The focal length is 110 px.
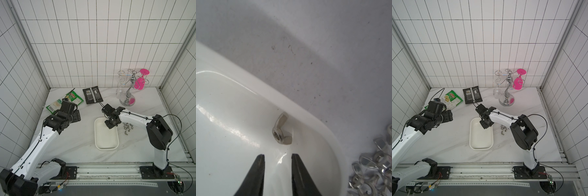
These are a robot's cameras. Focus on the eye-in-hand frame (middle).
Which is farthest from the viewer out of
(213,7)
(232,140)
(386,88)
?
(386,88)

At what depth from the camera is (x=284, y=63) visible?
0.364ft

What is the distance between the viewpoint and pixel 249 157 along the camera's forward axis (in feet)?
0.394

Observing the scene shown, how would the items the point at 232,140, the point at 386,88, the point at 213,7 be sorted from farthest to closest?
1. the point at 386,88
2. the point at 232,140
3. the point at 213,7

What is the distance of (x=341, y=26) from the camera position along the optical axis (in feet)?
0.388

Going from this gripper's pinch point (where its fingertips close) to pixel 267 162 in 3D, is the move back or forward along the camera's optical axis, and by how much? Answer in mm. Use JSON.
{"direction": "forward", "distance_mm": 33}

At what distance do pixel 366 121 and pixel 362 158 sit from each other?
4.4 cm

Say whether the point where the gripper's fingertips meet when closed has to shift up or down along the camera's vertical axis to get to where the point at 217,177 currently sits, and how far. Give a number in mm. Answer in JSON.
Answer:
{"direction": "down", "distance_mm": 34}

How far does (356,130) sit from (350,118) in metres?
0.018

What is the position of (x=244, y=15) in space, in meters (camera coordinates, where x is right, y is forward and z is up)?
(-0.046, 0.095, 0.070)

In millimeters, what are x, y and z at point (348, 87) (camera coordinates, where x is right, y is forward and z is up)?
(59, 132, 11)

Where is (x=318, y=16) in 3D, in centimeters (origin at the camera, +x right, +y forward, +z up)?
(2.3, 11.1, 7.4)

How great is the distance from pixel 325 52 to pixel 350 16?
0.129 feet

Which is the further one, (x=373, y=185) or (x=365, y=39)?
(x=373, y=185)

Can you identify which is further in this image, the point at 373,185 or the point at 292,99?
the point at 373,185

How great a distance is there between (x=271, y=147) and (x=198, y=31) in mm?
130

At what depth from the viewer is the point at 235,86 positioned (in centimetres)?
10.3

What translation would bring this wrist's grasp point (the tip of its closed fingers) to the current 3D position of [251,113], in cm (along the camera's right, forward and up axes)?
(-3.3, 1.7, 3.6)

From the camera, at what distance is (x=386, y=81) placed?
141 millimetres

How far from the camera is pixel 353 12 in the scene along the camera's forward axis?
0.389 feet

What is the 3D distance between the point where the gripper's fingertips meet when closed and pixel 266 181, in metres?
0.062

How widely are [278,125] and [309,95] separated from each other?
45 millimetres

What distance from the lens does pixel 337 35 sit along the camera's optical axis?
0.119 metres

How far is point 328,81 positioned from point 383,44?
2.69 inches

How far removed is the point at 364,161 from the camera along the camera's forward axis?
5.98 inches

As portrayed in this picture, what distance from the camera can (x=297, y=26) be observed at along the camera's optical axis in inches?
4.25
